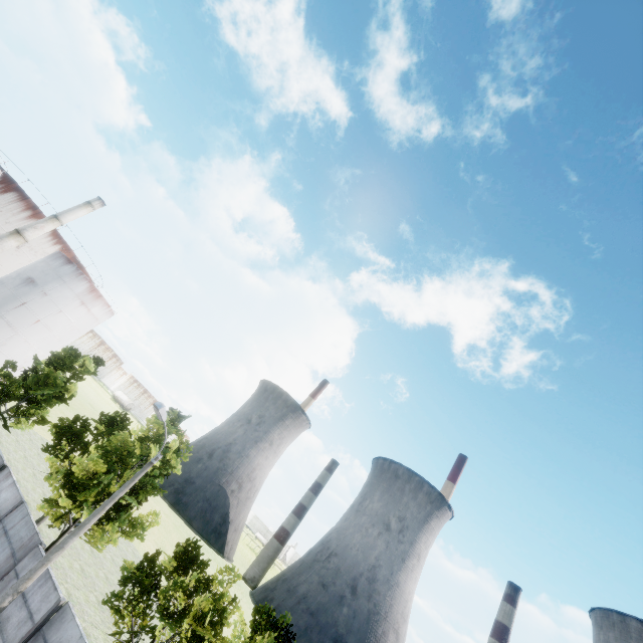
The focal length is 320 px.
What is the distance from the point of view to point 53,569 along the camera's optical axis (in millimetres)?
20938

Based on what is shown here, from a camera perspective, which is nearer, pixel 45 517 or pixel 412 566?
pixel 45 517

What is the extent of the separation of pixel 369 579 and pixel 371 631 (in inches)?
318

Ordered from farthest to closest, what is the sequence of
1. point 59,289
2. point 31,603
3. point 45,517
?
point 59,289
point 45,517
point 31,603

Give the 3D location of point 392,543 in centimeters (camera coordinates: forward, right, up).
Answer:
(7456, 1643, -5138)

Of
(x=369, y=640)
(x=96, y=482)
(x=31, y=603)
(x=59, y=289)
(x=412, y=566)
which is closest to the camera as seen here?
(x=31, y=603)

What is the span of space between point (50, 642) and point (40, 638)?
471 mm

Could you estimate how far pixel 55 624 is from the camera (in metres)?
11.4

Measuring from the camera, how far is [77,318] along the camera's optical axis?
50.7 metres

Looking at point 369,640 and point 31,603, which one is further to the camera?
point 369,640

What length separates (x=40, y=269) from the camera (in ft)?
159

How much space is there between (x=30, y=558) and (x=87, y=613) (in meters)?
11.8

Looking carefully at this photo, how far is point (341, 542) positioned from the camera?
7600cm

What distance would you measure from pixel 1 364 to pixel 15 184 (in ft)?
157

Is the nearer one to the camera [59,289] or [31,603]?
[31,603]

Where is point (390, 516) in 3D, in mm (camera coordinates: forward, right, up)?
(78188, 16737, -47523)

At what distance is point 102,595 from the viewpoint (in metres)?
23.2

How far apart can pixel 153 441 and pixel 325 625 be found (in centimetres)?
6787

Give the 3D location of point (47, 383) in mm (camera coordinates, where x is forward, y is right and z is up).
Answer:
(23844, -20304, -4582)

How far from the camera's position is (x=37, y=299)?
4675 cm

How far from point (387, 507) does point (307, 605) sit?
87.5ft

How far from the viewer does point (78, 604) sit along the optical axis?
20.1 m

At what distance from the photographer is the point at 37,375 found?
23359mm
